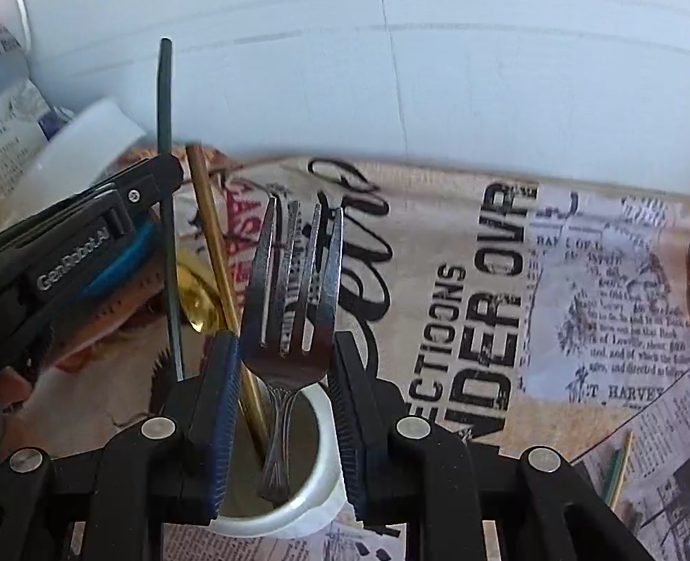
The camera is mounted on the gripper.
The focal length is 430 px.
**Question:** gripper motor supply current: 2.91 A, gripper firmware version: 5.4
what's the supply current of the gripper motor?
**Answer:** 2.91 A

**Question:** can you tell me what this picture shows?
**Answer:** a black two-fingered gripper is around a metal fork standing in a white cup with other thin utensils, on a surface covered in newspaper-style print.

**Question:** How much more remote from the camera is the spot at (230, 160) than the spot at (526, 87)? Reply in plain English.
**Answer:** It's 11.5 cm farther away.

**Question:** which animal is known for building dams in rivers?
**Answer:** the beaver

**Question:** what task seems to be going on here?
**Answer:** handling utensils in a cup

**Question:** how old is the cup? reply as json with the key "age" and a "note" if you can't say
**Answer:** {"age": null, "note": "can't tell from the photo"}

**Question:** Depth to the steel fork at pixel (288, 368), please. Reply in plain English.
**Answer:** The depth is 11.9 cm.

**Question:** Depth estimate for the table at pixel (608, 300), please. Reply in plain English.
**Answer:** About 30.5 cm.

